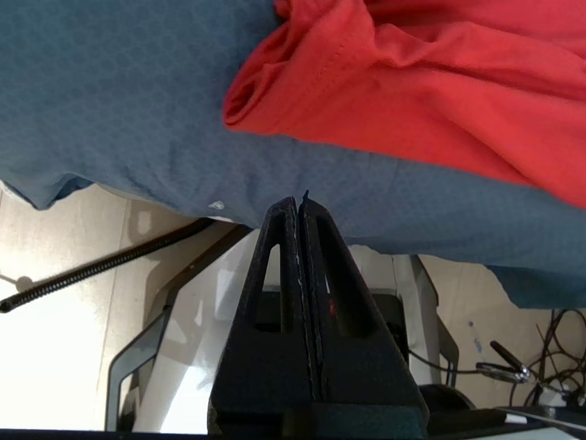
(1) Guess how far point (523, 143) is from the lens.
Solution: 9.5 inches
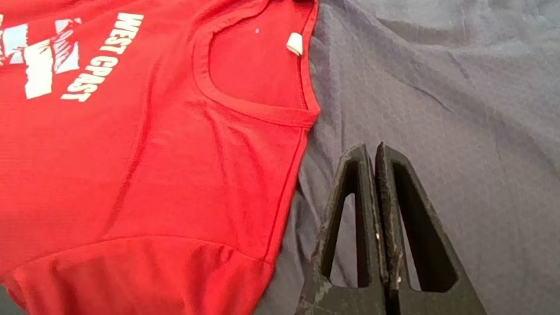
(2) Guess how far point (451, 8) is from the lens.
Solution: 10.9 inches
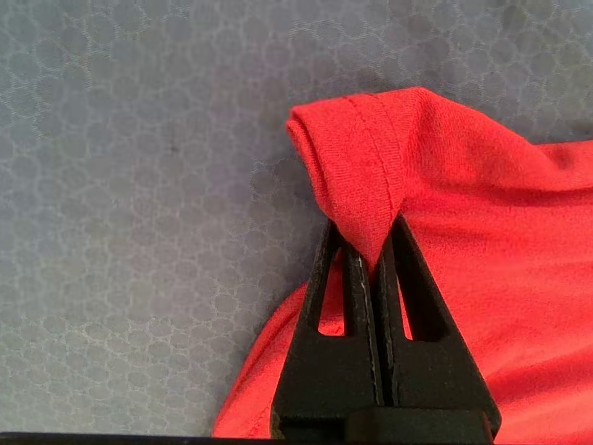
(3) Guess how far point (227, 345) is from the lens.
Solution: 5.5 inches
